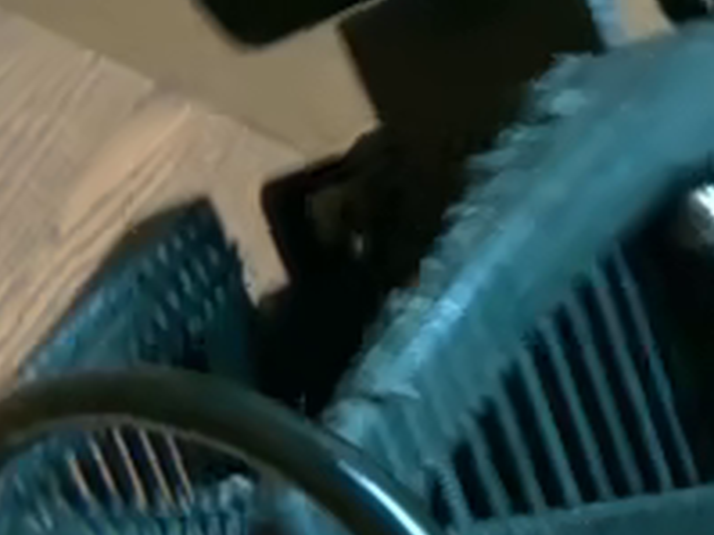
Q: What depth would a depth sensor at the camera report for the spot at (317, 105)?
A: 955 mm
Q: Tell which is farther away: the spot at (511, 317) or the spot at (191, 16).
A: the spot at (191, 16)
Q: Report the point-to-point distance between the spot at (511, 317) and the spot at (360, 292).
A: 96 mm
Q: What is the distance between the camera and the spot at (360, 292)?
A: 210 mm
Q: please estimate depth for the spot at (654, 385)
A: 127 mm
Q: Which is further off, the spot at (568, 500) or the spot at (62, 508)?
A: the spot at (62, 508)
